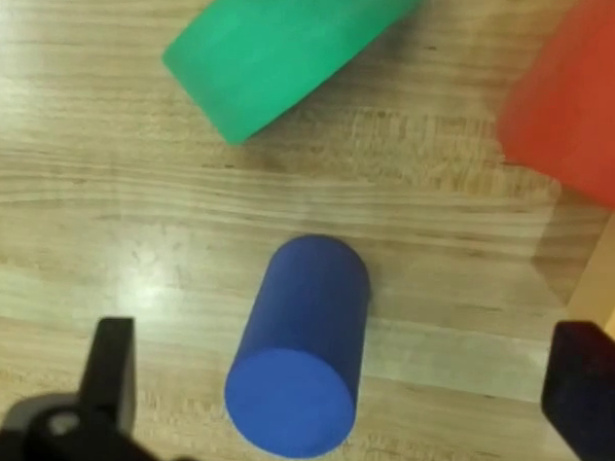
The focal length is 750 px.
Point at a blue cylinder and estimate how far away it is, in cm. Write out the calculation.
Position in the image: (292, 379)
Endpoints: (241, 339), (361, 353)
Size in pixels = sqrt((361 - 241)^2 + (353 - 339)^2) = 121 px
Real size ≈ 3.6 cm
Distance from the camera = focal length * real size / size in pixels = 750 * 3.6 / 121 = 22.3 cm
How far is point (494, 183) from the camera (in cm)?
24.9
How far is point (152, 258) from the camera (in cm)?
29.7
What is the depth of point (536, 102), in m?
0.201
